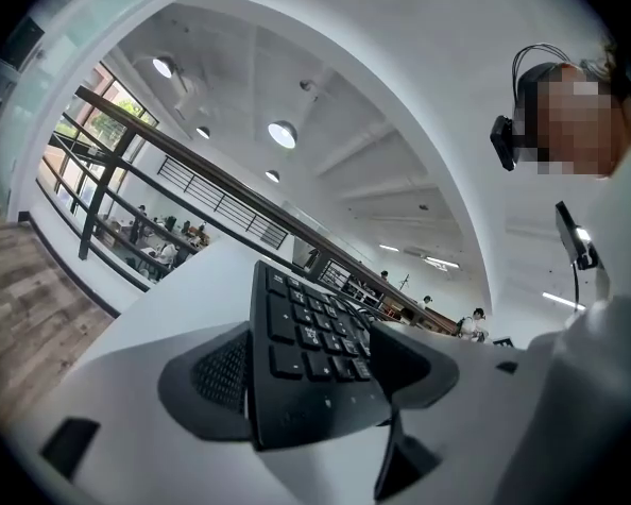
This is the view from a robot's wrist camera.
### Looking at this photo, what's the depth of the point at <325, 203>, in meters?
roughly 5.518 meters

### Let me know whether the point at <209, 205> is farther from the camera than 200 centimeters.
yes

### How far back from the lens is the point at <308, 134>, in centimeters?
roughly 322.9 centimeters

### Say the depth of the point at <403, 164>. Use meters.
roughly 2.780 meters

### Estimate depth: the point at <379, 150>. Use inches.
roughly 110.0 inches

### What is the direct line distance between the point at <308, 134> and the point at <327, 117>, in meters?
roughly 0.806 meters

